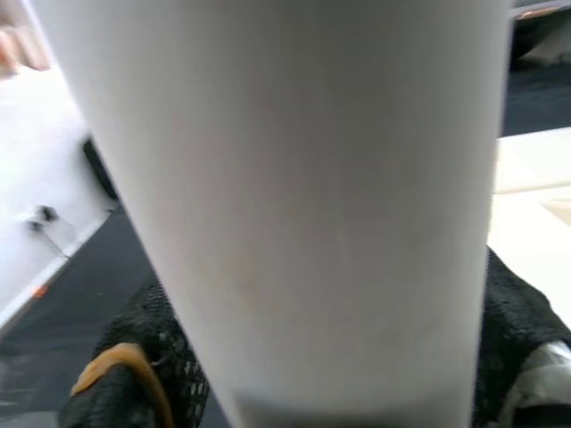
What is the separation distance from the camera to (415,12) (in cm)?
4.0

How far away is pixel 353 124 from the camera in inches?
1.71

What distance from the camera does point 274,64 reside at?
4.1 centimetres

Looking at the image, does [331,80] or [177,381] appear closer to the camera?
[331,80]

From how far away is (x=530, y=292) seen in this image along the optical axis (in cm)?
6.3

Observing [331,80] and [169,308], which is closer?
[331,80]

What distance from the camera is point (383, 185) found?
4.6cm

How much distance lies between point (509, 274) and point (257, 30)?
0.199 ft

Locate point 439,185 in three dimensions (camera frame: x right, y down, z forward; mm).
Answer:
(20, -3, 49)

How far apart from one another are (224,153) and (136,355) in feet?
0.125

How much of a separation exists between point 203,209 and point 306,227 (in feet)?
0.046

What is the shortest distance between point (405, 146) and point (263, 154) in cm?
1.8

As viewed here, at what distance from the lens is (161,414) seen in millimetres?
61

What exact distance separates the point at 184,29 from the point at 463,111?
0.036 m

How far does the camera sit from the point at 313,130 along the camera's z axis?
0.143 feet

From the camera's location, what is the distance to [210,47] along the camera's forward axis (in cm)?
4.1

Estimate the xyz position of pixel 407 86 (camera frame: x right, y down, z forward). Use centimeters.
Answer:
(1.4, -1.4, 4.3)

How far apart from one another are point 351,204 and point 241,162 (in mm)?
15

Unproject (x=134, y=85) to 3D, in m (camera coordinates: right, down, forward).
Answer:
(-0.019, -0.015, 0.044)

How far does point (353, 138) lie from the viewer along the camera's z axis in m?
0.044
